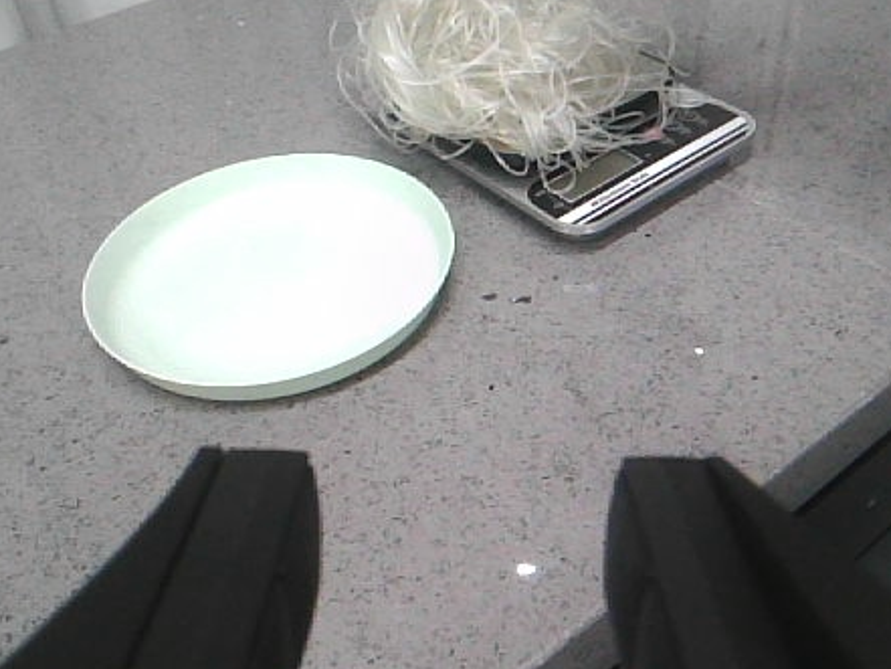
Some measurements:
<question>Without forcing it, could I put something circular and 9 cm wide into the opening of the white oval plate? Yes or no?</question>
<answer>Yes</answer>
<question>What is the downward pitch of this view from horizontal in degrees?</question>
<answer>42 degrees</answer>
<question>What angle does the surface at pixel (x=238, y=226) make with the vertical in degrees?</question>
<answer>88 degrees</answer>
